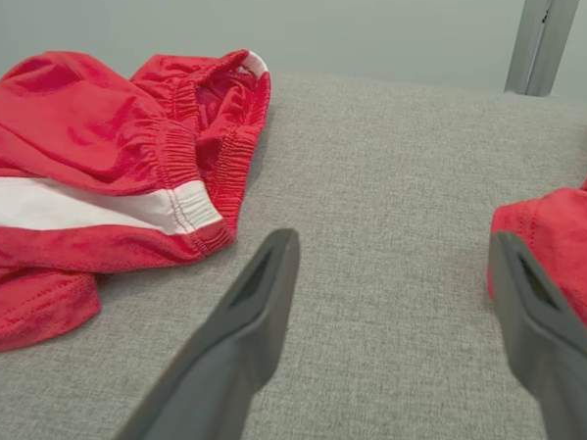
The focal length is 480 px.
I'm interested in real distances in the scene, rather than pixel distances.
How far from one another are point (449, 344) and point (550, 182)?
0.469 ft

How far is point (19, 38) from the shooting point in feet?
2.730

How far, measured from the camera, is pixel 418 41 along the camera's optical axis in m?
0.687

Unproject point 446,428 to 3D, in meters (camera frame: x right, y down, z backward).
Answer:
(0.055, 0.076, -0.167)

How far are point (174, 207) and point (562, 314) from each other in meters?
0.181

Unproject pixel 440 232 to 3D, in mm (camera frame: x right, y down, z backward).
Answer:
(77, 7, -242)

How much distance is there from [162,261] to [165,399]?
16.1 centimetres

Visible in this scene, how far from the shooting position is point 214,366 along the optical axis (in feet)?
0.241

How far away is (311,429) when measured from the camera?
0.569 feet

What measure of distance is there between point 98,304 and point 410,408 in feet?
0.456

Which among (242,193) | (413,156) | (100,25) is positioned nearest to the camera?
(242,193)

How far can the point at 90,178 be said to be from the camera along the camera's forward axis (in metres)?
0.236

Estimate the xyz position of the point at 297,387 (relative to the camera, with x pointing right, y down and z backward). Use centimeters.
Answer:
(0.2, 6.4, -18.6)

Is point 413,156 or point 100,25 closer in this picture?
point 413,156

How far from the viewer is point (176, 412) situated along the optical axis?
0.068m

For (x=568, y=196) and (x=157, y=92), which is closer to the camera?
(x=568, y=196)

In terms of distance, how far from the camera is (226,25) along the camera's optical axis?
743 mm

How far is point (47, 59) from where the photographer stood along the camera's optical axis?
296mm

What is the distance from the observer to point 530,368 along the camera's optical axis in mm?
74

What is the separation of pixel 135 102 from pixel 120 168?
0.050 meters

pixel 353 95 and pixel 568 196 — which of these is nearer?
pixel 568 196

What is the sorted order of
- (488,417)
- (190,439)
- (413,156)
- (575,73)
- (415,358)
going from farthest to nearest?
(575,73), (413,156), (415,358), (488,417), (190,439)

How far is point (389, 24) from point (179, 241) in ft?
1.896
